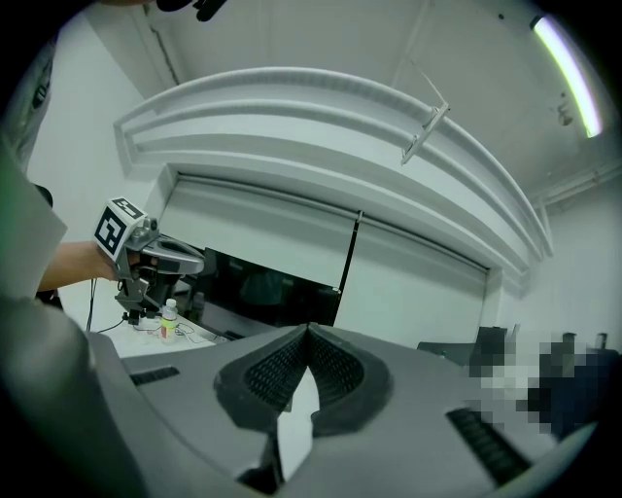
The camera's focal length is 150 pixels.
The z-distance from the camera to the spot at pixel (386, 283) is 1016 mm.
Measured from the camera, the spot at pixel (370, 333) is 953 mm away.
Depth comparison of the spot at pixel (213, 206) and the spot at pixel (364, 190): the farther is the spot at pixel (213, 206).
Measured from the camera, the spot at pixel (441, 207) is 897 mm away.
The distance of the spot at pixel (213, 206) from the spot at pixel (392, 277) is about 1518 mm.
